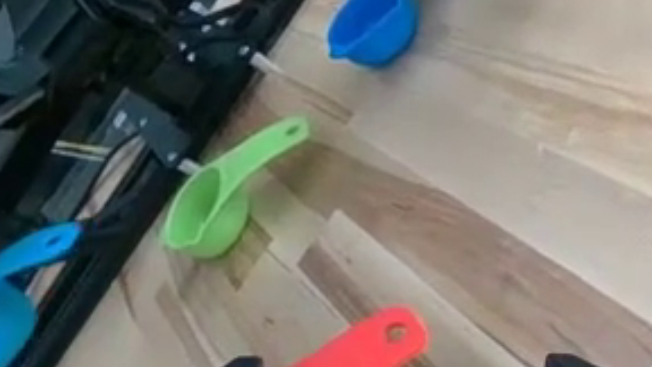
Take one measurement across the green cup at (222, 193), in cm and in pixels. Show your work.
Actual size ≈ 10.6 cm
Edge pixels: (183, 250), (270, 125)
Size in pixels = √((270 − 183)² + (250 − 125)²) = 152 px
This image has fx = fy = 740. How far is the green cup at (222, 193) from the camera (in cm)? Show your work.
Depth = focal length × actual size ÷ size in pixels = 740 × 10.6 ÷ 152 = 51.6 cm
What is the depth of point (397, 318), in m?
0.31
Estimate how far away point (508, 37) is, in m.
0.41
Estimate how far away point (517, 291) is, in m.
0.33
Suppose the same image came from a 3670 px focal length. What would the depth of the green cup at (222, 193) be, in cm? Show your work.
Depth = focal length × actual size ÷ size in pixels = 3670 × 10.6 ÷ 152 = 255.9 cm
